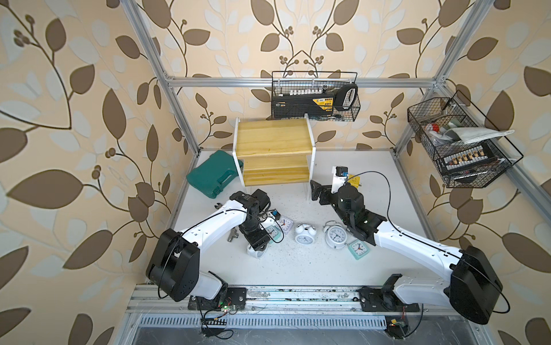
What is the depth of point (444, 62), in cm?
86.5
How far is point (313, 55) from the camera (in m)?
0.861
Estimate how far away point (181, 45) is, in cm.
84.2
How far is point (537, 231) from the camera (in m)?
0.580
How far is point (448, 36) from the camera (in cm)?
81.2
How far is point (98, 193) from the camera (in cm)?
62.7
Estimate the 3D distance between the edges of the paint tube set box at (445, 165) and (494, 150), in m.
0.128
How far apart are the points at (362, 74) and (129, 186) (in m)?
1.025
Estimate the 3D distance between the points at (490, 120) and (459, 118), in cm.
11.9
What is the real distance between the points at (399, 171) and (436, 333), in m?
0.721
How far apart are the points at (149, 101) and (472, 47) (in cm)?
124.5
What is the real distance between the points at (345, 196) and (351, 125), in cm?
65.4
